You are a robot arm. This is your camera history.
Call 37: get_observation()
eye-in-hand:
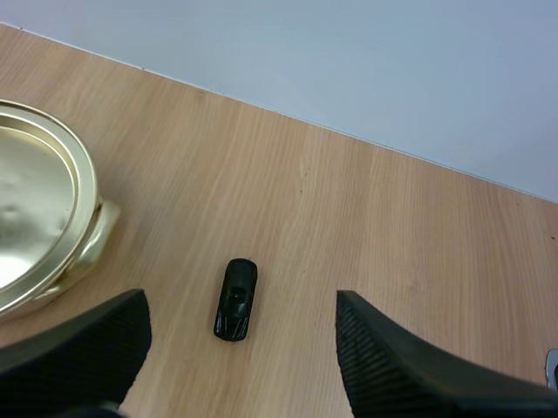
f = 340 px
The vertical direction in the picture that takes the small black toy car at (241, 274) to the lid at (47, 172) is up.
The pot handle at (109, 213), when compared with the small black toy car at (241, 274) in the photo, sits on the left.
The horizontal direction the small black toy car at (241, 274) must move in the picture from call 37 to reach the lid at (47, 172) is left.
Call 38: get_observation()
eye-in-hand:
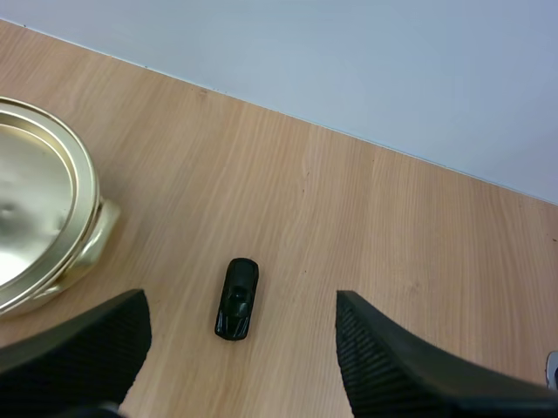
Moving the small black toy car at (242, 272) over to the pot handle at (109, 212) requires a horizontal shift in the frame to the left.
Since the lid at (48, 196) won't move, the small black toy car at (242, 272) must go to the left in the image to meet it.
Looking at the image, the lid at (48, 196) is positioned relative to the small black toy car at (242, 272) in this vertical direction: up.
